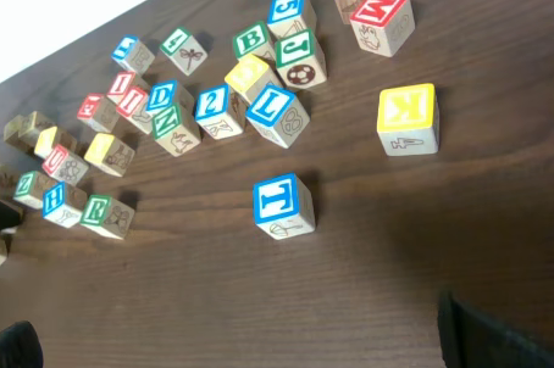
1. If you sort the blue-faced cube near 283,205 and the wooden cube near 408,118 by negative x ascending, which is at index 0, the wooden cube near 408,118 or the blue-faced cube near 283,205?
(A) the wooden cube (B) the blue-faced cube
(A) the wooden cube
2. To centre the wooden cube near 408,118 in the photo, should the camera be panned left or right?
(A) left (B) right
(B) right
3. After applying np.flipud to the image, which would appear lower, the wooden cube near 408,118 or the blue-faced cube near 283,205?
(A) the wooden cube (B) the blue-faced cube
(A) the wooden cube
